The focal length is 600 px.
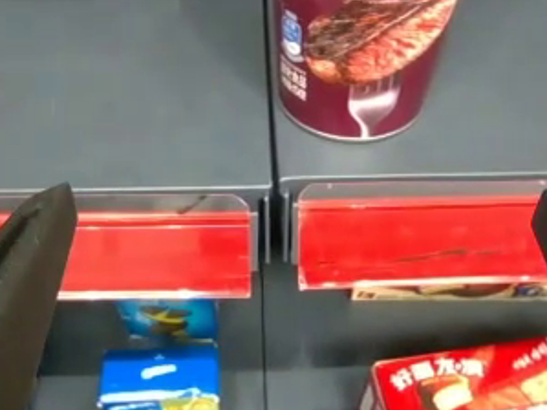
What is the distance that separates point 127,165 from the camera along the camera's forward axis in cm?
25.2

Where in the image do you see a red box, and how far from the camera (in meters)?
(487, 399), 0.495 meters

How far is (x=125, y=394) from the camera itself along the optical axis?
0.48 metres

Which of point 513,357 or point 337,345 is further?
point 337,345

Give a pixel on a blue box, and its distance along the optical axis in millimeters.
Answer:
(163,399), 478 millimeters

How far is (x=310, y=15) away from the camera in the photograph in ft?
0.73

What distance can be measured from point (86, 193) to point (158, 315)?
0.37 metres

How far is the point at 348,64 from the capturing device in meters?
0.23

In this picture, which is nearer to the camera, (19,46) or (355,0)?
(355,0)

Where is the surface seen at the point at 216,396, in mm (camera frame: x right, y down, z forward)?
(-46, 156, 480)

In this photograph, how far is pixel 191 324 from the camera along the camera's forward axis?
602 mm

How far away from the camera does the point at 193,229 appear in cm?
24.2

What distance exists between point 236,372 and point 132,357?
0.15 m

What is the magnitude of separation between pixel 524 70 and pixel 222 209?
0.532 feet

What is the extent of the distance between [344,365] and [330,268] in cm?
40.2

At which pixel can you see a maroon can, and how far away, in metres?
[370,6], 0.214 metres

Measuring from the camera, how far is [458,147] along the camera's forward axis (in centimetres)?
25.8

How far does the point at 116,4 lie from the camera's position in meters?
0.32

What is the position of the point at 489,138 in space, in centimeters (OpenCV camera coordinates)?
(9.4, -2.9, 26.1)

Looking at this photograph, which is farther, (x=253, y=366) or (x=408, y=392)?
(x=253, y=366)
